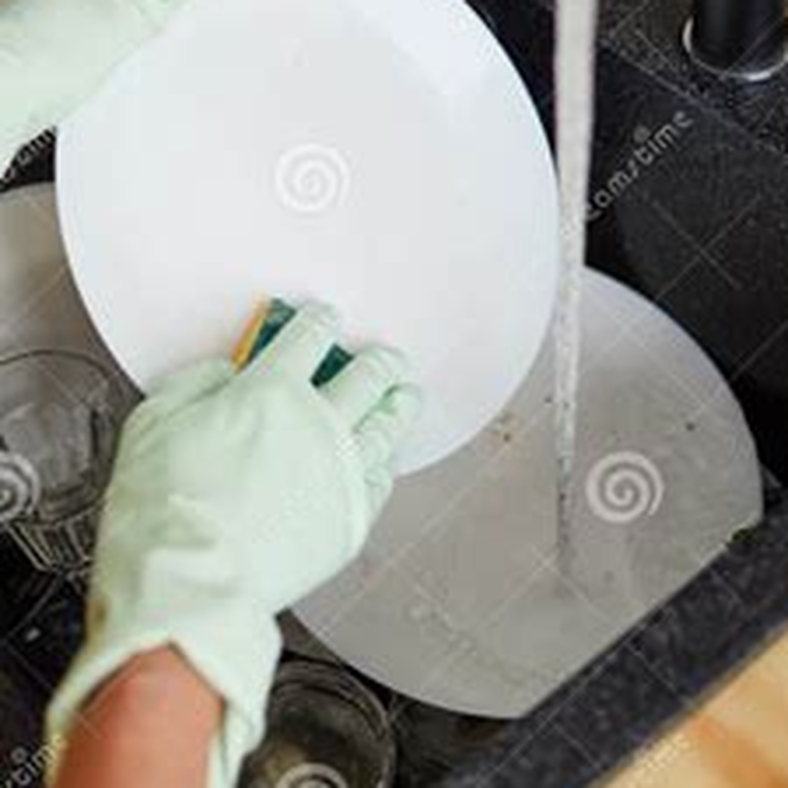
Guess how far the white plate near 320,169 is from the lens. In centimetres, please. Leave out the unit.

116.3

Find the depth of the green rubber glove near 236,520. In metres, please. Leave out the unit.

1.041

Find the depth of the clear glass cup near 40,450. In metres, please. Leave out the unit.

1.185

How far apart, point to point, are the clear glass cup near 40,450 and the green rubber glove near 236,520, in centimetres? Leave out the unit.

17.0

